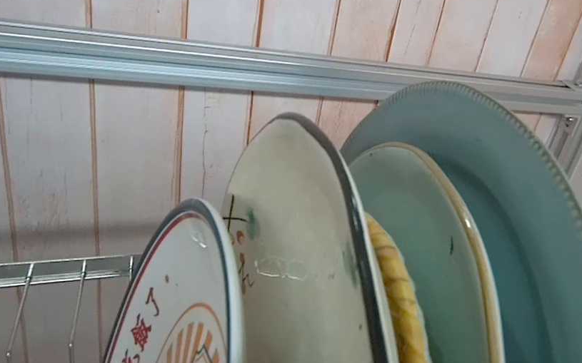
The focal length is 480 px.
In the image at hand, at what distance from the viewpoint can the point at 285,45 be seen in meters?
0.49

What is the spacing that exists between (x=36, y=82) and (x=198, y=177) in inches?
6.45

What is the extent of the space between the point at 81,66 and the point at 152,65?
0.05 metres

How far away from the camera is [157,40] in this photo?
448 millimetres

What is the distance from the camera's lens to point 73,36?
0.43 m

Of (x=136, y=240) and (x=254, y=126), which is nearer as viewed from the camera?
(x=254, y=126)

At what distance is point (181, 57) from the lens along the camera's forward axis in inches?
17.39

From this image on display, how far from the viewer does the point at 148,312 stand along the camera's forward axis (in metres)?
0.25

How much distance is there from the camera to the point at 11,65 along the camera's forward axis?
41.6 centimetres

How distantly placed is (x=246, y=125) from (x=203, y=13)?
116mm

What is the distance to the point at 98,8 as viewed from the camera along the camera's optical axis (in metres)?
0.44

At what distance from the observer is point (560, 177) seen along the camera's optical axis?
128 mm

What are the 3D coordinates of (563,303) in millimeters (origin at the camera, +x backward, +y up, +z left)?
(-119, -31, -73)

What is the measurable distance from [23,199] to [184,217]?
13.88 inches

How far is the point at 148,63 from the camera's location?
444 millimetres

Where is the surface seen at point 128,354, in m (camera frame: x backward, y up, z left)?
(-0.267, -0.079, 0.076)

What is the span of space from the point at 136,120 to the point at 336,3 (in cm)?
22.0

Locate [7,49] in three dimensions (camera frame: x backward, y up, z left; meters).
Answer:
(-0.415, 0.097, 0.208)

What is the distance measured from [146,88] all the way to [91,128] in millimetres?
61
